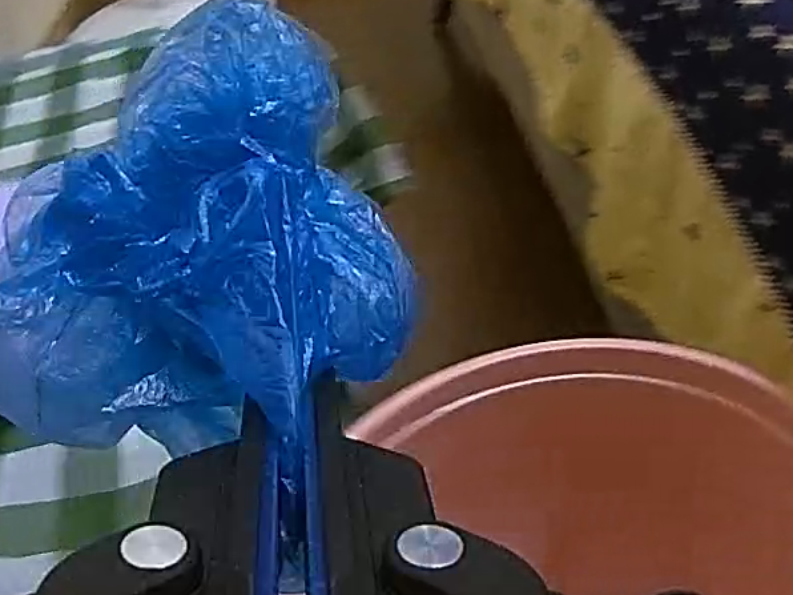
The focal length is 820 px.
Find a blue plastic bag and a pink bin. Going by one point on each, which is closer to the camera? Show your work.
Blue plastic bag: pixel (188, 269), depth ~ 11.6 cm
Pink bin: pixel (631, 467), depth ~ 33.9 cm
Comparison: 11.6 < 33.9
Answer: blue plastic bag
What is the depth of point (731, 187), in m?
0.352
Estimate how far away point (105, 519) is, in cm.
28.4
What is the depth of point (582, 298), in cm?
80.3
